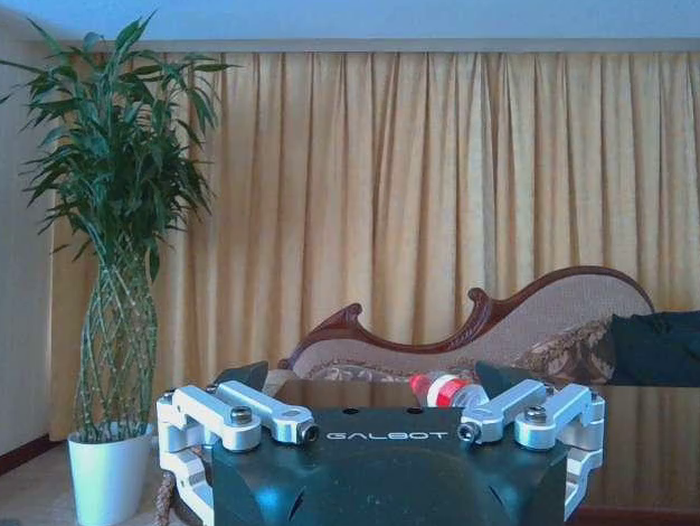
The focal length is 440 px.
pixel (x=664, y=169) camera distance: 2.51 m
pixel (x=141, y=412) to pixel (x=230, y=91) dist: 1.79 m
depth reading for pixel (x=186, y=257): 2.49 m
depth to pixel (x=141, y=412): 1.84 m
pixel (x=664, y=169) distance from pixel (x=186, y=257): 2.80 m
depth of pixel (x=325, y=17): 2.23 m
